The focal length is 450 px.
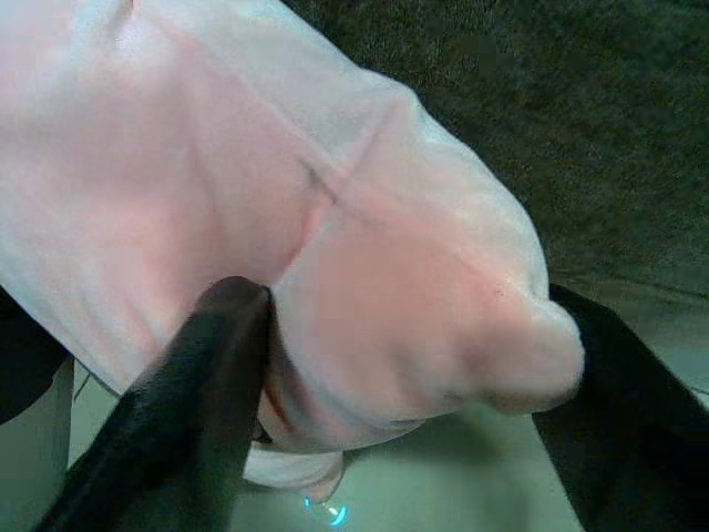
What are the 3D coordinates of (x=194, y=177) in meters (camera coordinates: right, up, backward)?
(-0.034, 0.018, -0.097)

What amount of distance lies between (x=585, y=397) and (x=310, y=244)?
0.053 m

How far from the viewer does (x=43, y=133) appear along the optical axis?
100 millimetres

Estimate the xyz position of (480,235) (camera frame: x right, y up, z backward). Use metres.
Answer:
(0.020, 0.004, -0.069)

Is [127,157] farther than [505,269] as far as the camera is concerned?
Yes

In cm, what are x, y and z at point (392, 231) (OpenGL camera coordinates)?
(0.6, 0.5, -7.3)

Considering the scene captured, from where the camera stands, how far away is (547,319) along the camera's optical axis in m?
0.063

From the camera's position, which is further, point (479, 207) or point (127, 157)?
point (127, 157)

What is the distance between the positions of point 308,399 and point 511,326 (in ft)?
0.145

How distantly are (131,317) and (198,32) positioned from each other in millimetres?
66

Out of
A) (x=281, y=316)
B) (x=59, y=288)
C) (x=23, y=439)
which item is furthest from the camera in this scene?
(x=23, y=439)

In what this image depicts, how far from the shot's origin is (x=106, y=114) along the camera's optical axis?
0.098 m

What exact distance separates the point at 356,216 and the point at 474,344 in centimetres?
3.0

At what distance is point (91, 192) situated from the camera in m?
0.102

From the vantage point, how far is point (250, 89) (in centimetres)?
9.0

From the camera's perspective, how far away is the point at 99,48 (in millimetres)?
95

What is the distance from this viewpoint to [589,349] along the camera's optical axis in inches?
2.52

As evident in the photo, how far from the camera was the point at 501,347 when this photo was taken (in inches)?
2.47

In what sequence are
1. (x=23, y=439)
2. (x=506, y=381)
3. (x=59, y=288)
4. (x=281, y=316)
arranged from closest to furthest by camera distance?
(x=506, y=381) → (x=281, y=316) → (x=59, y=288) → (x=23, y=439)

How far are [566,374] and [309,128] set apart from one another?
0.201 feet

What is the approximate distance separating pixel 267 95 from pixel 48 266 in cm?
7.2

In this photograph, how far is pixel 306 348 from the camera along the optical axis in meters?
0.082
